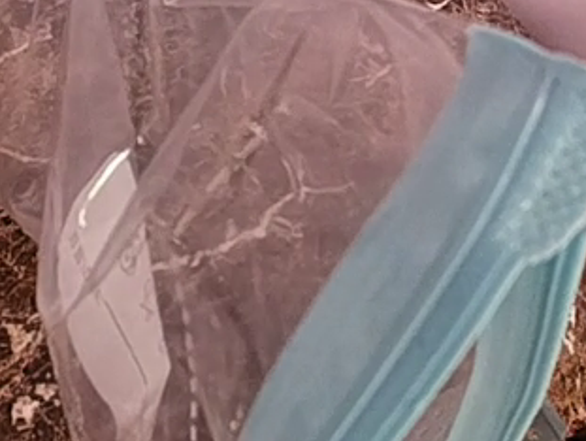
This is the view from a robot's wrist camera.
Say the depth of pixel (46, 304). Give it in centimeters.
28.4 centimeters.
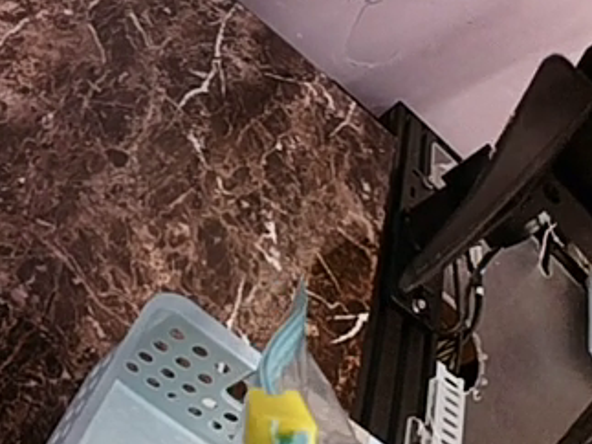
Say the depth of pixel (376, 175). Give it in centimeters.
64.2 centimeters.
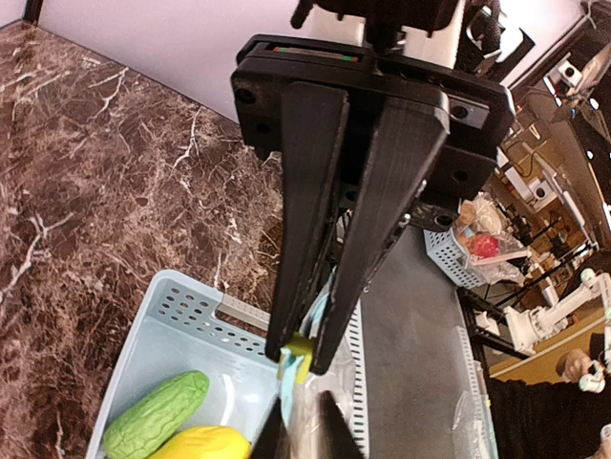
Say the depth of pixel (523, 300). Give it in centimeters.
336.7 centimeters.
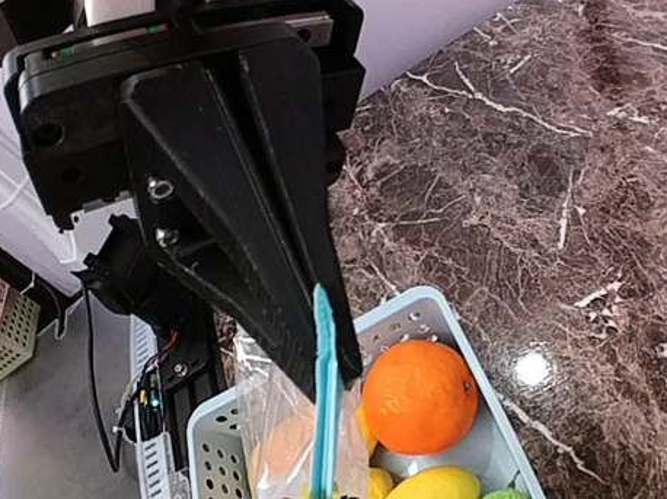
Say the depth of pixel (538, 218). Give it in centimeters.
40.1 centimeters.
